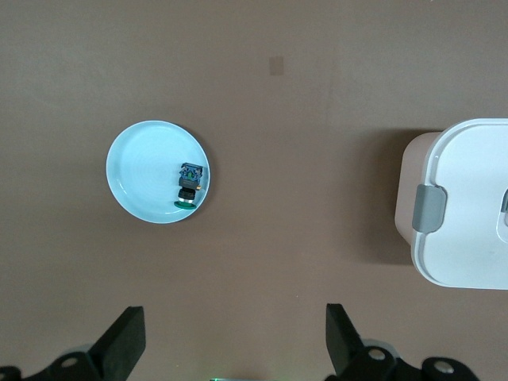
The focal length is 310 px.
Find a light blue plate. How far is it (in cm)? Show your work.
Position in the image: (147, 155)
Opposite edges: (123, 207), (192, 137)
Span in pixels = √((192 - 123)² + (207 - 137)²) = 98 px
True span ≈ 18.2 cm
Distance from the camera = focal length × true span / span in pixels = 310 × 18.2 / 98 = 57.6 cm
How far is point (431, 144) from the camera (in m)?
0.400
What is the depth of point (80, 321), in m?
0.640
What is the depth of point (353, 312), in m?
0.622
